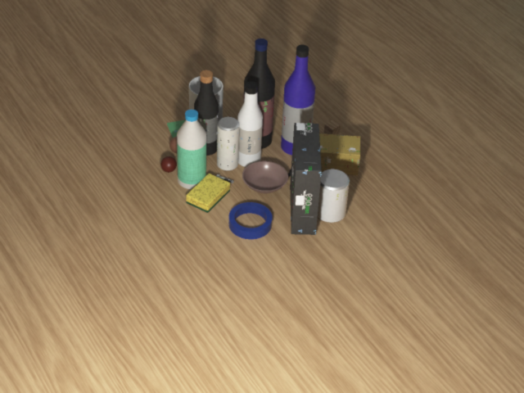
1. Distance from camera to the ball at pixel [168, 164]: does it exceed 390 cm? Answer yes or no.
No
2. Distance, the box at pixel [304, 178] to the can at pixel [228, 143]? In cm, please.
29 cm
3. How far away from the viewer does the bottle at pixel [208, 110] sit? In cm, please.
293 cm
